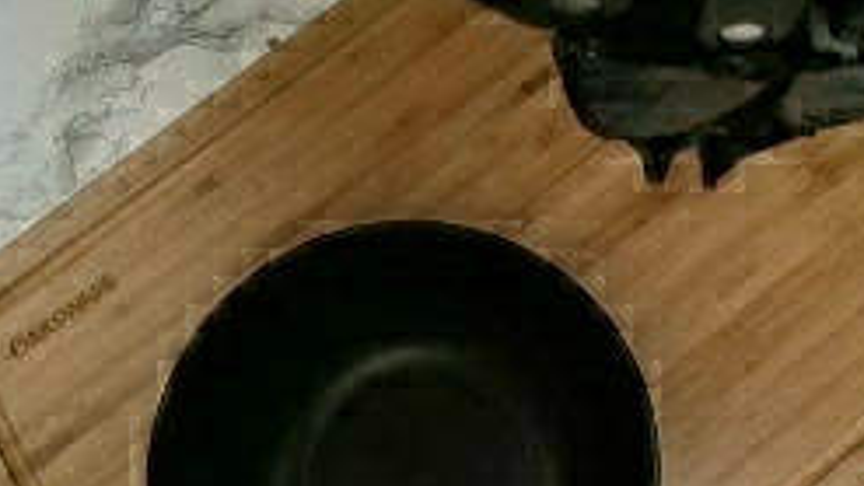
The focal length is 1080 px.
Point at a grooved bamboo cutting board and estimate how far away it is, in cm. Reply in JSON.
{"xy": [816, 298], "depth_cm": 42.9}
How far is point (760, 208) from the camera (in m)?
0.435
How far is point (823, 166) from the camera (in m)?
0.438
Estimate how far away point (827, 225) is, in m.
0.434
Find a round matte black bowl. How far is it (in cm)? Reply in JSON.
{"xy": [404, 449], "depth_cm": 41.5}
